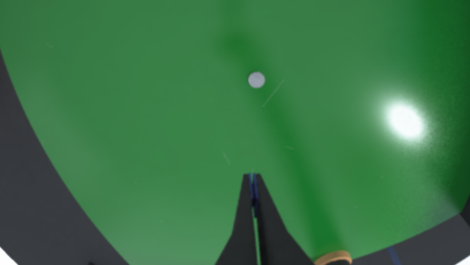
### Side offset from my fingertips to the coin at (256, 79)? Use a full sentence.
Measured sideways from the fingers, the position of the coin at (256, 79) is 2.2 centimeters right.

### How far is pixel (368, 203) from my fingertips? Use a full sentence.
The gap between the jaw tips and pixel (368, 203) is about 38.1 centimeters.

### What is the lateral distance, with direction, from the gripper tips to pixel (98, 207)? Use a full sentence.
The side-to-side move that centers the gripper on pixel (98, 207) is 25.4 centimeters left.

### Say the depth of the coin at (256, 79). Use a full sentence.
Measured from the camera, the coin at (256, 79) is 28.2 centimeters away.

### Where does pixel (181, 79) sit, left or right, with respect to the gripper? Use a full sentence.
With respect to the fingers, pixel (181, 79) is located on the left.

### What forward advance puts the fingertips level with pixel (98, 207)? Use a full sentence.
The forward distance from the fingertips along the gripper's pointing direction to pixel (98, 207) is 18.1 centimeters.

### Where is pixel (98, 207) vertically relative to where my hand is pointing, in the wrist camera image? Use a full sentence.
In the end effector frame, the vertical misalignment between the approach axis and pixel (98, 207) is 24.7 centimeters down.

